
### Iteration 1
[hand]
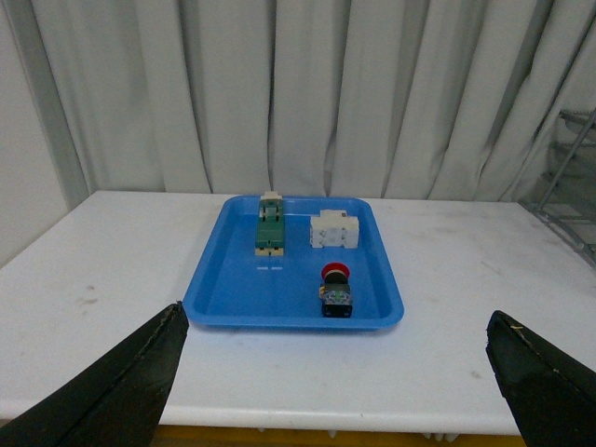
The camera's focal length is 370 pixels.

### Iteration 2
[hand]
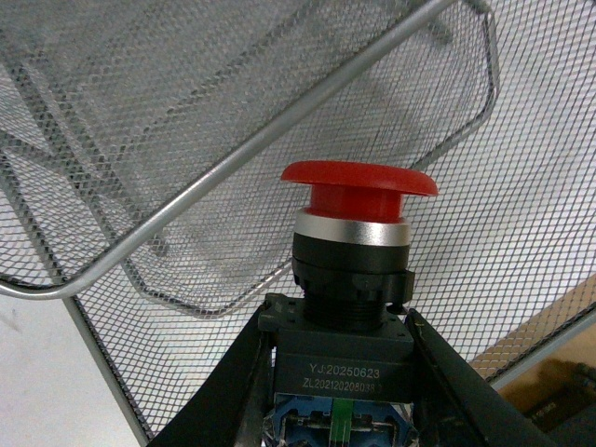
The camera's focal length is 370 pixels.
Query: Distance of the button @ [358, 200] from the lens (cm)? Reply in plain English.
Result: The button @ [358, 200] appears at a camera distance of 8.4 cm.
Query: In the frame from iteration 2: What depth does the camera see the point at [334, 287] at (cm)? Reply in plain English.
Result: Seen from the camera, the point at [334, 287] lies at a depth of 8.5 cm.
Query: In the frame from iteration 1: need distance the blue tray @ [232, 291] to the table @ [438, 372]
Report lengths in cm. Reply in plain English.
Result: The distance from the blue tray @ [232, 291] to the table @ [438, 372] is 27.3 cm.
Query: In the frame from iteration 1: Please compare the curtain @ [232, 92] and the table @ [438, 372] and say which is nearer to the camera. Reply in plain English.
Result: Of the curtain @ [232, 92] and the table @ [438, 372], the shallower in depth is the table.
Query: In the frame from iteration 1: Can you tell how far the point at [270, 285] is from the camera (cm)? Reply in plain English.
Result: The image puts the point at [270, 285] at a depth of 52.0 cm.
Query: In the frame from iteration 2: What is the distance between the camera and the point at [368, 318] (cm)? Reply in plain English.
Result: The camera is separated from the point at [368, 318] by 8.7 cm.
